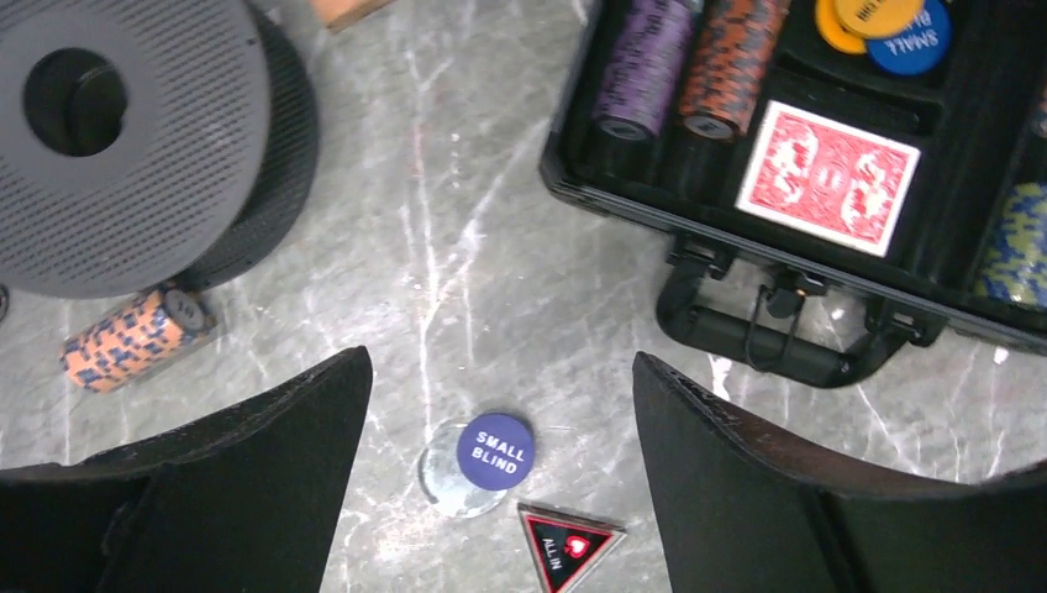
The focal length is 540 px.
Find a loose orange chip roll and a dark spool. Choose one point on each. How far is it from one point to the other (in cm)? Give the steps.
Loose orange chip roll: pixel (130, 340), depth ≈ 29.8 cm
Dark spool: pixel (124, 136), depth ≈ 26.7 cm
Offset across the image ≈ 10.7 cm
Depth offset = 29.8 - 26.7 = 3.1 cm
Straight-line distance = sqrt(offset across the image^2 + depth offset^2) = sqrt(10.7^2 + 3.1^2) = 11.1 cm
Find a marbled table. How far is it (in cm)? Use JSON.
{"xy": [494, 247], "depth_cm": 33.3}
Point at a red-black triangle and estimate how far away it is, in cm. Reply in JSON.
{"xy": [569, 545], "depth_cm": 33.5}
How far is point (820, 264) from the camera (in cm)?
28.3
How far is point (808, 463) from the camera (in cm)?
7.4
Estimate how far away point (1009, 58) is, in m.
0.314
